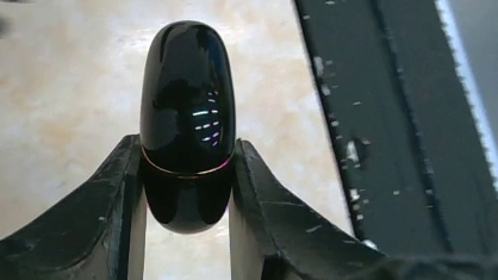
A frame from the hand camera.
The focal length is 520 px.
1. How wide should I open the fingers to get around the earbud located at column 187, row 103? [centimeters] Leave out the unit.
2.2
2. Quick one: depth of the earbud located at column 187, row 103? [centimeters] Leave out the unit.
11.9
3. How far does the earbud located at column 187, row 103 extend at its longest? [centimeters] Leave out the unit.
5.4
